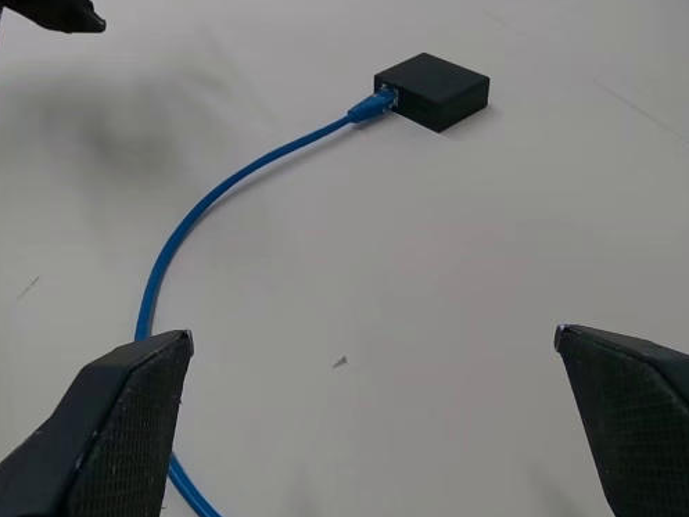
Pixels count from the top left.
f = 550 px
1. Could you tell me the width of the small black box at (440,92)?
approximately 0.061 m
